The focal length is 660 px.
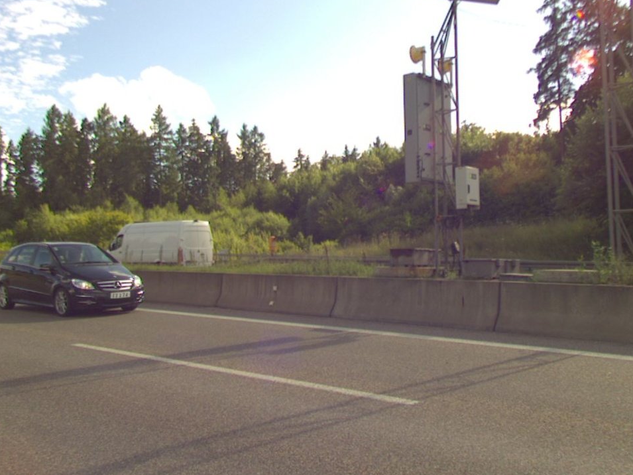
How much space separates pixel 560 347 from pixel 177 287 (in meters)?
10.1

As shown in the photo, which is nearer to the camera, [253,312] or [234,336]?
[234,336]

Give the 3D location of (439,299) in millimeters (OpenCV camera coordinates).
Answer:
(2167, 1057, 11655)

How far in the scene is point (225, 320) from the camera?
1321 centimetres

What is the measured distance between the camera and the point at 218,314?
14366 millimetres

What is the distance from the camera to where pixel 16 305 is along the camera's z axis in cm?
1504

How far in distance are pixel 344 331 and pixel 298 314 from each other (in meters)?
2.47

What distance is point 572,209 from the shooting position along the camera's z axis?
34.6 meters

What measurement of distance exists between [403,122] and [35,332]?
7708 millimetres

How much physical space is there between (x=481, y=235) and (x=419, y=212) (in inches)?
478

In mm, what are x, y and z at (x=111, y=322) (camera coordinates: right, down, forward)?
(-4062, 1640, 13132)

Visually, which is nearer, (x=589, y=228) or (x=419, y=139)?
(x=419, y=139)

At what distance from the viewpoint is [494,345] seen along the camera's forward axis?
31.1 feet

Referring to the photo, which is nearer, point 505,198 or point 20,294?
point 20,294

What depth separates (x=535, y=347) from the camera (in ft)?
30.0

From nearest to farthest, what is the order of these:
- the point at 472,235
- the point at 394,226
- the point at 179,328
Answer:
the point at 179,328 < the point at 472,235 < the point at 394,226

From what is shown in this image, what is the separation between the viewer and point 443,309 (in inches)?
456

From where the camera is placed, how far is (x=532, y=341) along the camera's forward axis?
970cm

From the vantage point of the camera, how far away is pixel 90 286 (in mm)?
15352

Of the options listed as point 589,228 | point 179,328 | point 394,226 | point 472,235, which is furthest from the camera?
point 394,226

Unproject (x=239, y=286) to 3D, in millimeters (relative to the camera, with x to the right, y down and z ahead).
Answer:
(-1744, 1095, 15016)

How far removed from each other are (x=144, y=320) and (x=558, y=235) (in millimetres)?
26681

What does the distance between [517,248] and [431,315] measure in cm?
2492
